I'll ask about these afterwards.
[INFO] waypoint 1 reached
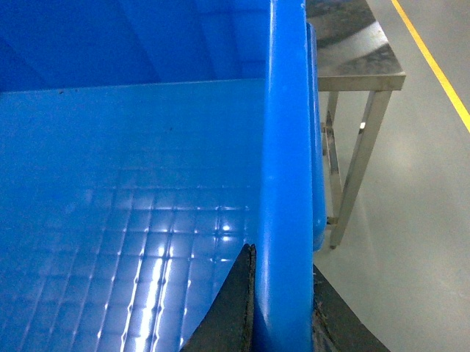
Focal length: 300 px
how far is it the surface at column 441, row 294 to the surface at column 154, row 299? 122.5 centimeters.
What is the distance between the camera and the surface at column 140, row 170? 29.1 centimeters.
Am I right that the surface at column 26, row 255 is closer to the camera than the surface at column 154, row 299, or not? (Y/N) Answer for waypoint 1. N.
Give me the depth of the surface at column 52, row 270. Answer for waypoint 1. 25.8 centimeters.
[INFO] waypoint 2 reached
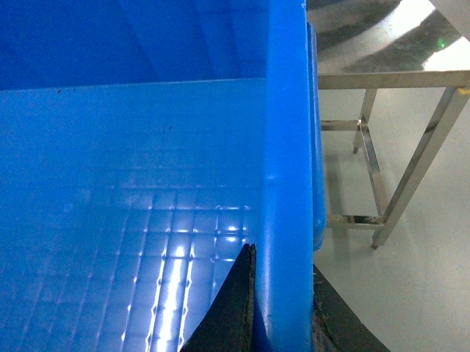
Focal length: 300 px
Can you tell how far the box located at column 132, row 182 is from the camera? 28.1 centimeters.
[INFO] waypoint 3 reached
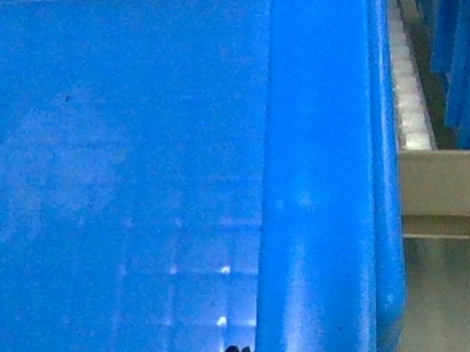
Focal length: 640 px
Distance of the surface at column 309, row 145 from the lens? 9.3 centimeters.
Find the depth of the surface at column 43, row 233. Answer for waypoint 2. 26.9 centimeters.
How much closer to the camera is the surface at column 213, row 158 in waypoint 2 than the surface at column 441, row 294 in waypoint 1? 80.5 centimeters.
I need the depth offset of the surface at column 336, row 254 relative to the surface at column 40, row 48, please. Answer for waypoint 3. -22.5 centimeters.
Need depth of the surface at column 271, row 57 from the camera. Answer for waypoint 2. 10.9 centimeters.
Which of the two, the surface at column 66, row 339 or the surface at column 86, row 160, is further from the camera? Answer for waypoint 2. The surface at column 86, row 160.
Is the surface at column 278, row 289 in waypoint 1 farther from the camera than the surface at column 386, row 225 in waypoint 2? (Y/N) N.
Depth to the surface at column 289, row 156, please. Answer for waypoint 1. 9.1 centimeters.
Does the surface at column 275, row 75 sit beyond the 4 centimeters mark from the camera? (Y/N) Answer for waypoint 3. Y.
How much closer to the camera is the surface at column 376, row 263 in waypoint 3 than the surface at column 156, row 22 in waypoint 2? 16.5 centimeters.
